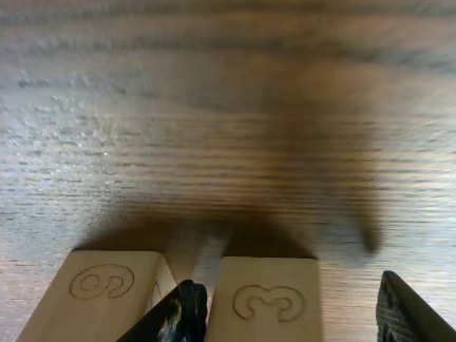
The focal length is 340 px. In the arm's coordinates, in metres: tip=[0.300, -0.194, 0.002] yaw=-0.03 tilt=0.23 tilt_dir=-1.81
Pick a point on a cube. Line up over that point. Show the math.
Cube: at (263, 333)
Going straight down, the gripper lands at: (275, 298)
Offset right in the image ≈ -0.002 m
Offset up in the image ≈ 0.005 m (as if seen from straight overhead; perspective puts the point's pixel below the landing spot)
Image right, in the arm's axes = (cos(yaw), sin(yaw)) = (cos(-0.03), sin(-0.03)) = (1.000, -0.030)
Image up, in the arm's axes = (-sin(yaw), cos(yaw)) = (0.030, 1.000)
Move = offset right * image right + offset up * image up = -0.002 * (1.000, -0.030) + 0.005 * (0.030, 1.000) = (-0.002, 0.005) m
Goal = tip + move = (0.300, -0.194) + (-0.002, 0.005) = (0.298, -0.189) m
Length of the move = sqrt((-0.002)^2 + 0.005^2) = 0.005 m
Lined up before the move (within 0.02 m)? 0.005 < 0.02, so yes
